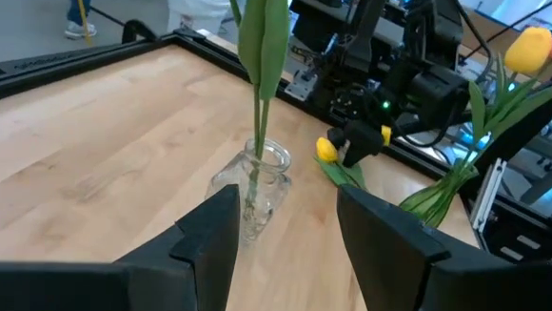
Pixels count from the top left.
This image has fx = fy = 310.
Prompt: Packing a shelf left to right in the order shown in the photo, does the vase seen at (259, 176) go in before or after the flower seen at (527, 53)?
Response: Before

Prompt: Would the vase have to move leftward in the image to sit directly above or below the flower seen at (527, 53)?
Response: No

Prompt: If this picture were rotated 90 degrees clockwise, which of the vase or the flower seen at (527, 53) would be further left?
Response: The vase

